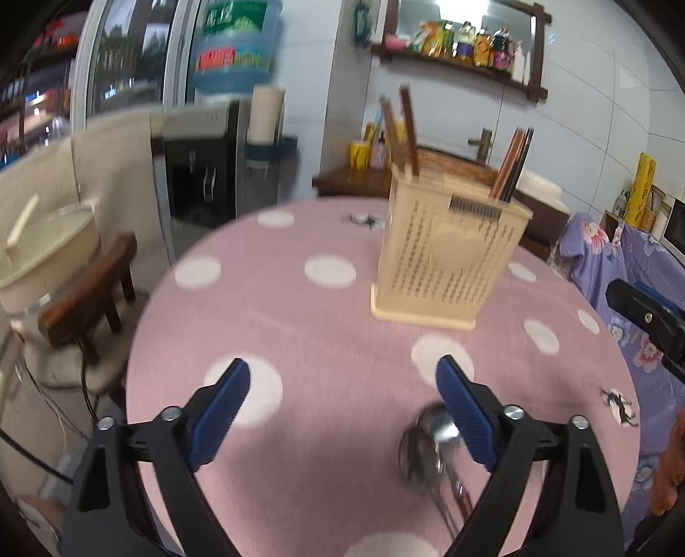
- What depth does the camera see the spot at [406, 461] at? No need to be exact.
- 0.15 m
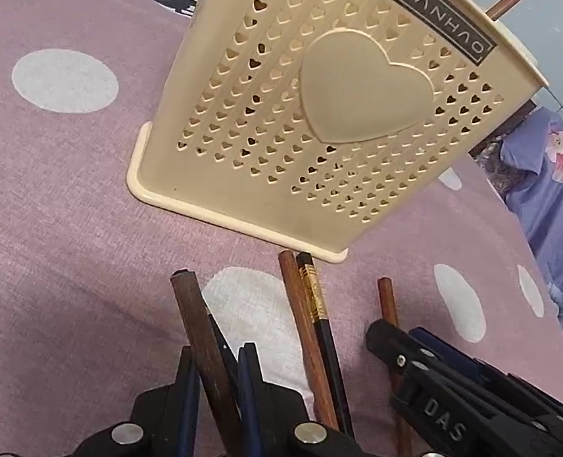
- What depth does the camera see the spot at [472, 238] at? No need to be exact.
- 0.37 m
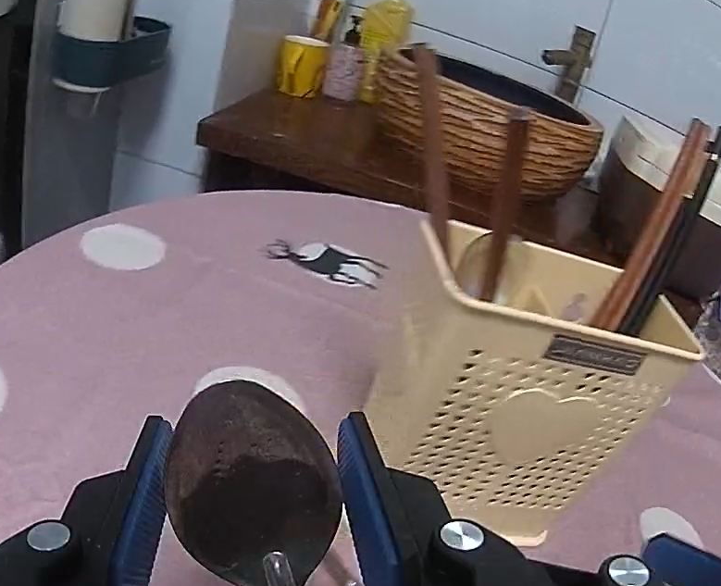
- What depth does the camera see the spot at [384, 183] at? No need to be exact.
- 0.74 m
